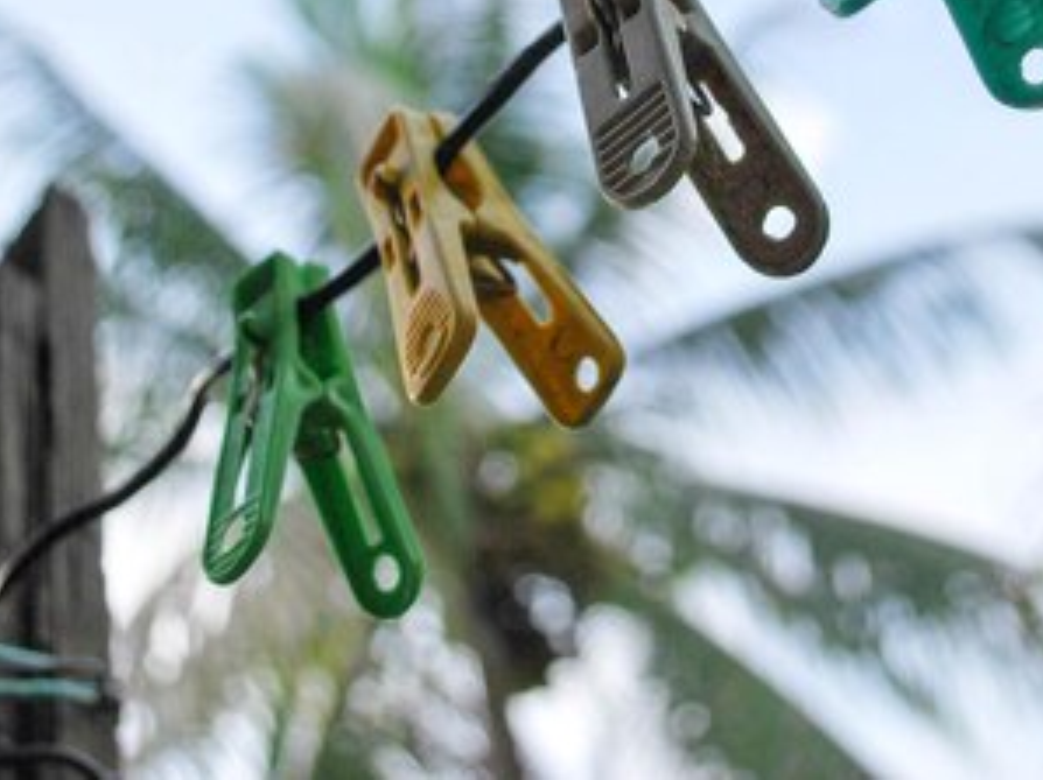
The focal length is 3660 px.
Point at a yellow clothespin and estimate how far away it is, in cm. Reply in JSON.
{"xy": [474, 274], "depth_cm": 69.7}
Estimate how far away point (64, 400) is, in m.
0.891
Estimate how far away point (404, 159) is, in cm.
70.7
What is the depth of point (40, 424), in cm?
88.2
